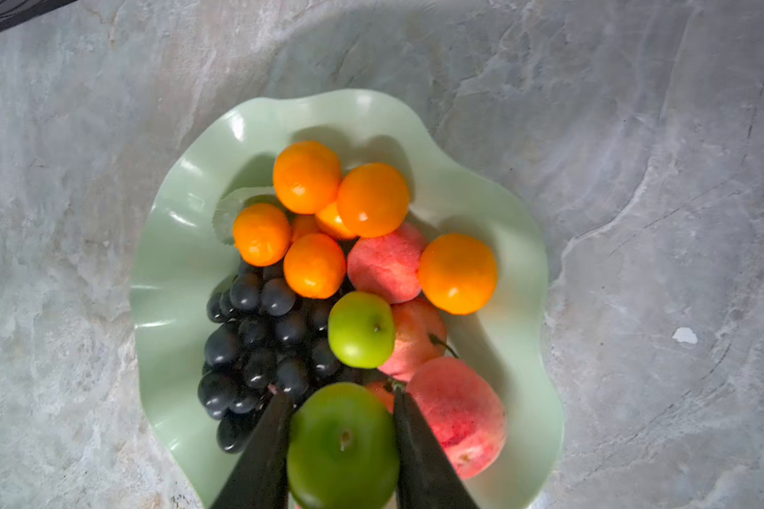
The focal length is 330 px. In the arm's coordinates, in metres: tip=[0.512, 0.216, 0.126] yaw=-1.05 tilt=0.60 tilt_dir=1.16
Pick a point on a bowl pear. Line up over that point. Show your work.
Bowl pear: at (360, 329)
Where the gripper would land: (337, 410)
Offset right in the picture ≈ -0.009 m (measured parallel to the ground, though from here the point appears right of the landing spot)
Offset up in the picture ≈ 0.007 m
Picture right, in the arm's axes = (cos(yaw), sin(yaw)) = (cos(-1.05), sin(-1.05)) = (0.498, -0.867)
Picture up, in the arm's axes = (-sin(yaw), cos(yaw)) = (0.867, 0.498)
Move = offset right × picture right + offset up × picture up = -0.009 × (0.498, -0.867) + 0.007 × (0.867, 0.498) = (0.002, 0.011) m
New position = tip + move = (0.512, 0.216) + (0.002, 0.011) = (0.514, 0.227) m
Distance to move = √(0.002² + 0.011²) = 0.011 m
Lined up to begin with (within 0.02 m)? 0.011 < 0.02, so yes
